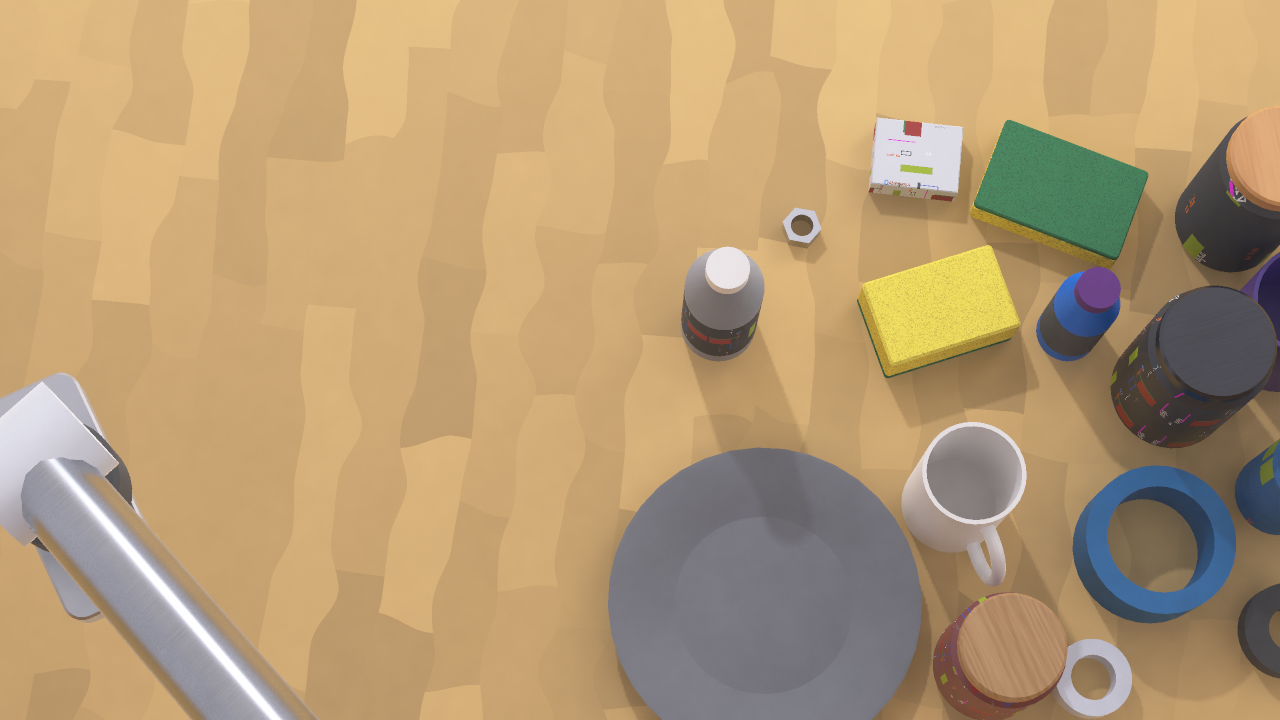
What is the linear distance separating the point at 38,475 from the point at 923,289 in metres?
0.748

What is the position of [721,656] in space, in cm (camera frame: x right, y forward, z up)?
(5.8, 160.1, -21.2)

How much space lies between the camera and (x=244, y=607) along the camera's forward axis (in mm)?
1609

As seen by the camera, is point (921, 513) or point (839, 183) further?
point (839, 183)

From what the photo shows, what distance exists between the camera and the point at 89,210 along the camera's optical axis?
1.684m

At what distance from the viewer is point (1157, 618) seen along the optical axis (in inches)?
62.60

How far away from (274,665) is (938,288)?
551 mm

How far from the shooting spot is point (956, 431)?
1.542 metres

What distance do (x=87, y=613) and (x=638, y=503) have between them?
497mm

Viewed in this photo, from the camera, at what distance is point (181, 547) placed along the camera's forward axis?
5.314ft

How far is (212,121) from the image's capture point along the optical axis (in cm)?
170.3

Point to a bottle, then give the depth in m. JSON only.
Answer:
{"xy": [721, 304], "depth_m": 1.547}

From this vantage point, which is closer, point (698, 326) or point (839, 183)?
point (698, 326)

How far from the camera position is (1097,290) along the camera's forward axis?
1556mm

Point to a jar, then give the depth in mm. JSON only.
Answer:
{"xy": [1194, 366], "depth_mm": 1513}

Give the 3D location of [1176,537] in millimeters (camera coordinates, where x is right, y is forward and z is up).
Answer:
(391, 1631, -129)

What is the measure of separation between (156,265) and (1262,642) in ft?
2.797

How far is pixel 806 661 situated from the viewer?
1600 millimetres
